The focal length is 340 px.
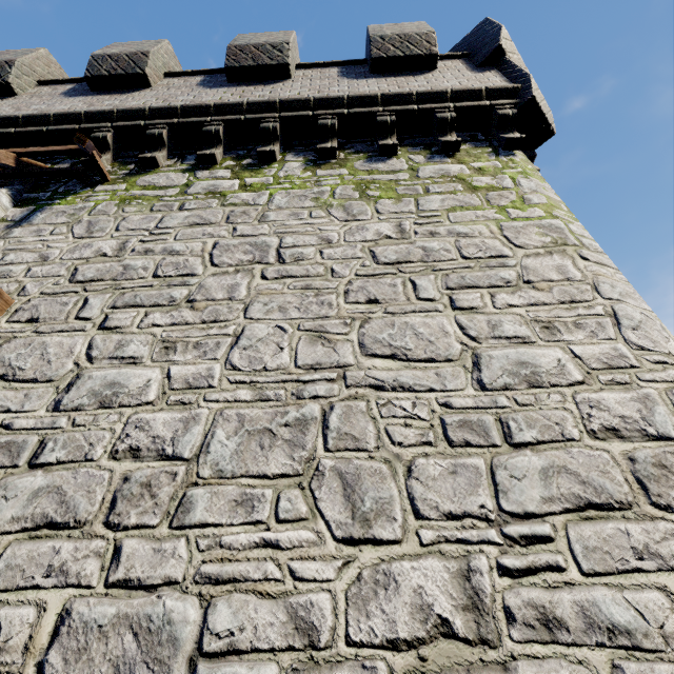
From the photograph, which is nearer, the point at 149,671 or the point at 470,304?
the point at 149,671

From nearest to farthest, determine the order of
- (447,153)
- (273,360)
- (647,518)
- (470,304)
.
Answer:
1. (647,518)
2. (273,360)
3. (470,304)
4. (447,153)

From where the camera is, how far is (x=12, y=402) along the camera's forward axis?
285cm

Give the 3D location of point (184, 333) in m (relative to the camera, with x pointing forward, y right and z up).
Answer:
(3.26, -1.47, 0.04)

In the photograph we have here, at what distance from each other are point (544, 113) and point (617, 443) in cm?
588

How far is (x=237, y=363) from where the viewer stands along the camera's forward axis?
9.80 ft

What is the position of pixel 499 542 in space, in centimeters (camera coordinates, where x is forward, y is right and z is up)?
(203, 98, -124)

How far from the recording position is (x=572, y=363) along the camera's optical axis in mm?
2807

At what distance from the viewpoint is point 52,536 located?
2178mm

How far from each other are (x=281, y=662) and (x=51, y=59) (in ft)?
41.1

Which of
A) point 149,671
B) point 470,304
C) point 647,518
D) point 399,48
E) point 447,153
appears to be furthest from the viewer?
point 399,48

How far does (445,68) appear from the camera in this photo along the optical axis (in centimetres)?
693

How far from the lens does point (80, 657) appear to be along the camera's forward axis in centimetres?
180

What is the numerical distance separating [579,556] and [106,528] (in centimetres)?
292

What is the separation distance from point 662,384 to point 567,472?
120 cm

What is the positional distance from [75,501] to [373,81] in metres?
7.92

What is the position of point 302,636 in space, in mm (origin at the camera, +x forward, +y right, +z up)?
(1804, -183, -1604)

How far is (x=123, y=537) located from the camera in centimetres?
215

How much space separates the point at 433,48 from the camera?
6754mm

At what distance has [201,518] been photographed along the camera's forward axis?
2.20 m

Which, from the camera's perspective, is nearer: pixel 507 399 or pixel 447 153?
pixel 507 399

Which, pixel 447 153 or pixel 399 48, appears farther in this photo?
pixel 399 48

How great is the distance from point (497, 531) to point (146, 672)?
2.07 m
